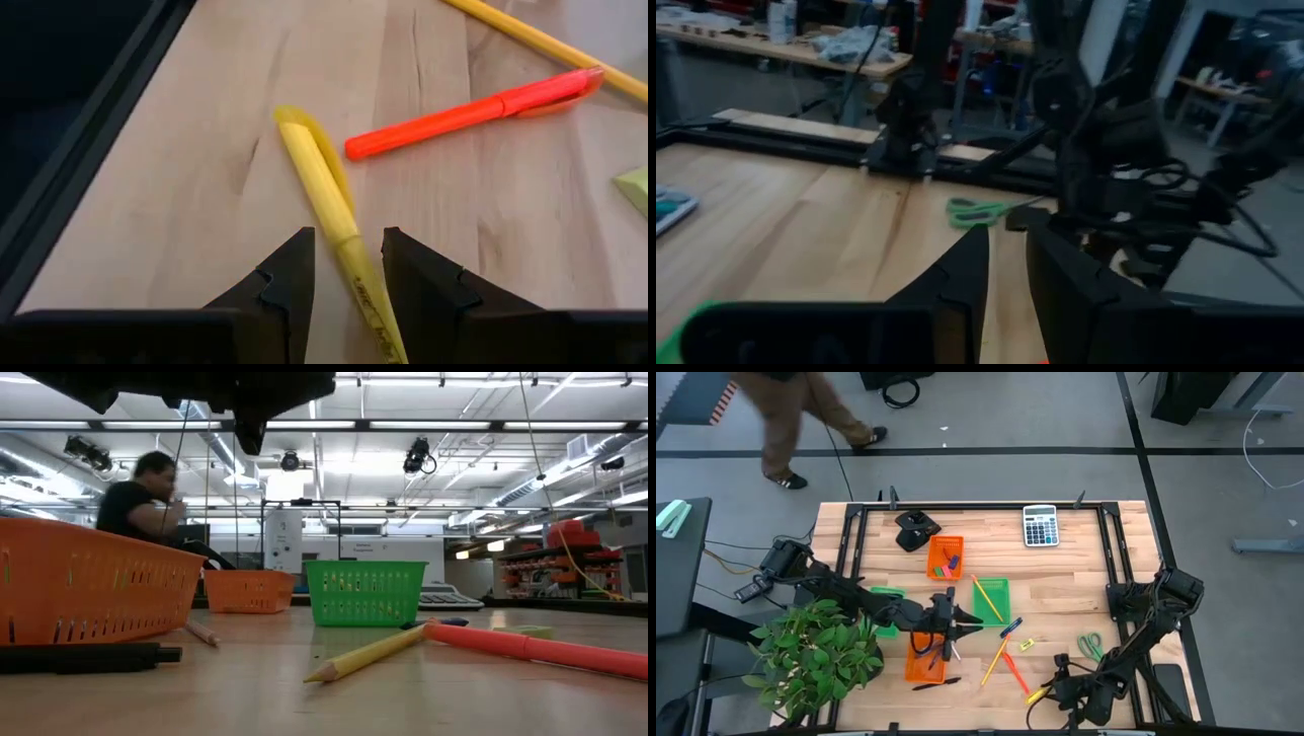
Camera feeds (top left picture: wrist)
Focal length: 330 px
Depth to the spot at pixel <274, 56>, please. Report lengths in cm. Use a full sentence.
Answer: The spot at pixel <274, 56> sits 15.9 centimeters from the camera.
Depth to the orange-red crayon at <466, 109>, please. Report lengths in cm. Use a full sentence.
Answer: The orange-red crayon at <466, 109> sits 14.5 centimeters from the camera.
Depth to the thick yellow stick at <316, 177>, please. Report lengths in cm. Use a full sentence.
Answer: The thick yellow stick at <316, 177> sits 12.0 centimeters from the camera.
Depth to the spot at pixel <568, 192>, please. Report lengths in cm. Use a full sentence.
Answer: The spot at pixel <568, 192> sits 13.9 centimeters from the camera.
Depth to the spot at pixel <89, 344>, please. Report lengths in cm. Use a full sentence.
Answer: The spot at pixel <89, 344> sits 3.5 centimeters from the camera.
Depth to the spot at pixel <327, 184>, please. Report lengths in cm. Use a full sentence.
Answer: The spot at pixel <327, 184> sits 12.0 centimeters from the camera.
